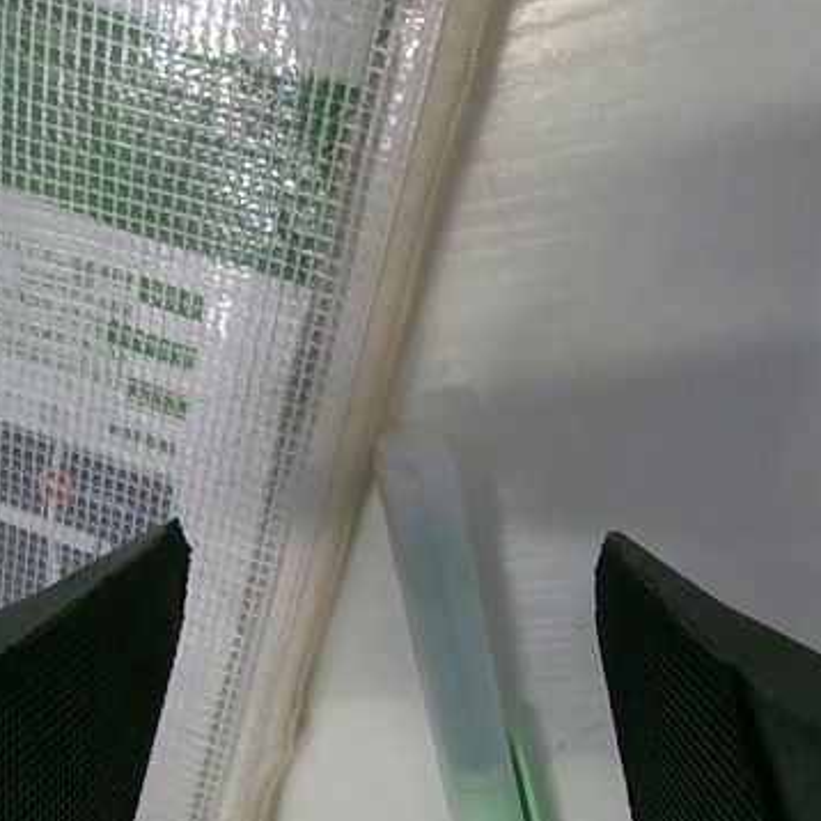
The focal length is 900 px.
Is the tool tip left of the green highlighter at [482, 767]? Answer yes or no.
Yes
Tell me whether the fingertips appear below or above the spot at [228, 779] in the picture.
Above
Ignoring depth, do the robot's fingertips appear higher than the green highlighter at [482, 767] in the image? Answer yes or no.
Yes
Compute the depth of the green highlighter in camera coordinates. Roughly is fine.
Roughly 19 cm
